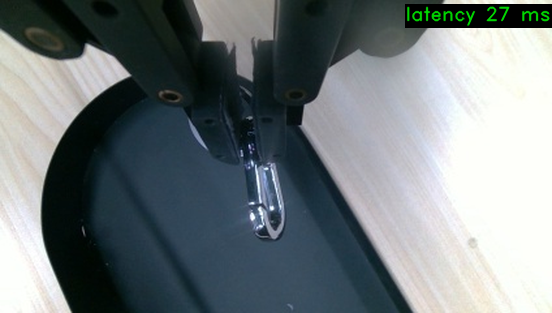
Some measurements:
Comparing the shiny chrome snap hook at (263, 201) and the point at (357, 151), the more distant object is the point at (357, 151).
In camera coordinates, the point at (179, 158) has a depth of 185 millimetres.
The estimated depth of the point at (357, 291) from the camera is 175 millimetres.
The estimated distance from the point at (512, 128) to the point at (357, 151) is 101 millimetres.
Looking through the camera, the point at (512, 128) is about 180 millimetres away.
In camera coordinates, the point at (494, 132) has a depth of 181 millimetres.
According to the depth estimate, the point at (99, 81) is 192 millimetres from the camera.
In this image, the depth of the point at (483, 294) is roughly 173 millimetres.
